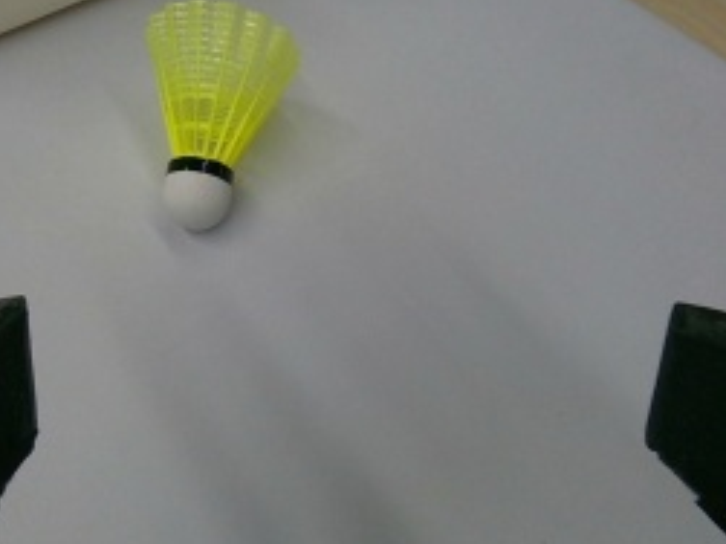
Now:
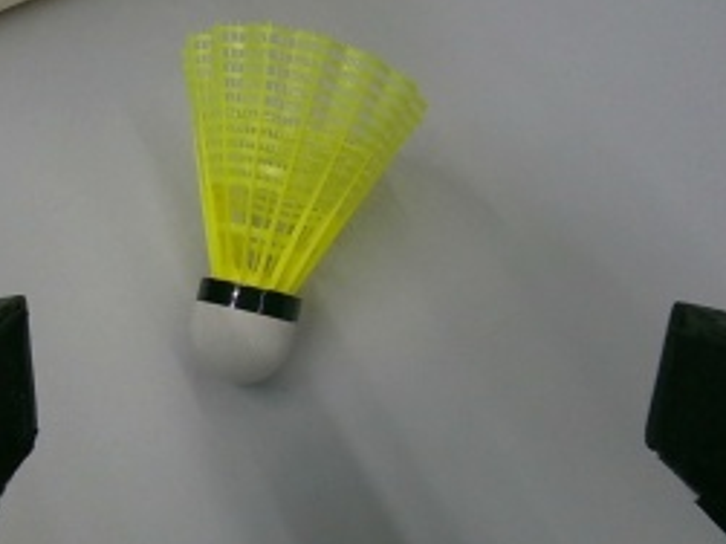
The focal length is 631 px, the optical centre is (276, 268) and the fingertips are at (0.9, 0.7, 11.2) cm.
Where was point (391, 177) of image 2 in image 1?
[285, 111]
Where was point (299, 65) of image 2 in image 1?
[220, 21]
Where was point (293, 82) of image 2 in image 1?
[217, 31]
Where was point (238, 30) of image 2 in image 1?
[182, 5]
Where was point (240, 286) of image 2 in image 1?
[193, 158]
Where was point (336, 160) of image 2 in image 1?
[246, 78]
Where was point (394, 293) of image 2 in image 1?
[295, 178]
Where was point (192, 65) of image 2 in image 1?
[153, 32]
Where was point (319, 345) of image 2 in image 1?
[249, 212]
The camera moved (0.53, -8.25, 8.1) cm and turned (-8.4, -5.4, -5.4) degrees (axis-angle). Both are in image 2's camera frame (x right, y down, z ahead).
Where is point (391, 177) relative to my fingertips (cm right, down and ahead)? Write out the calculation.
In image 1: (285, 111)
Lens distortion: small
Corrected for the turn = (285, 111) rotated by (8.4, 5.4, 5.4) degrees = (367, 11)
Shift in y = 11 - 177 = -166 px
Pixels from centre = 11 - 268 = -257 px
Depth = (focal length * move down - pixels from centre * move ahead) / shift = (631 * (-8.25) - (-257) * 8.1) / (-166) = (-5205.75 - (-2081.7)) / (-166) = -3124.05 / (-166) = 18.8 cm
Right of the camera = (x - centre x) * depth / focal length = (391 - 276) * 18.8 / 631 = 3.4 cm
Down from the camera = (y - centre y) * depth / focal length = (177 - 268) * 18.8 / 631 = -2.7 cm
Offset = (right, down, depth) - fingertips = (3.4, -2.7, 18.8) - (0.9, 0.7, 11.2) = (2.5, -3.4, 7.6) cm
Between the fingers? no
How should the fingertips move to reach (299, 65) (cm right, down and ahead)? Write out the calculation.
In image 1: (220, 21)
Lens distortion: small
Corrected for the turn = (220, 21) rotated by (8.4, 5.4, 5.4) degrees = (307, -94)
Shift in y = -94 - 65 = -159 px
Pixels from centre = -94 - 268 = -362 px
Depth = (focal length * move down - pixels from centre * move ahead) / shift = (631 * (-8.25) - (-362) * 8.1) / (-159) = (-5205.75 - (-2932.2)) / (-159) = -2273.55 / (-159) = 14.3 cm
Right of the camera = (x - centre x) * depth / focal length = (299 - 276) * 14.3 / 631 = 0.5 cm
Down from the camera = (y - centre y) * depth / focal length = (65 - 268) * 14.3 / 631 = -4.6 cm
Offset = (right, down, depth) - fingertips = (0.5, -4.6, 14.3) - (0.9, 0.7, 11.2) = (-0.4, -5.3, 3.1) cm
Between the fingers? no
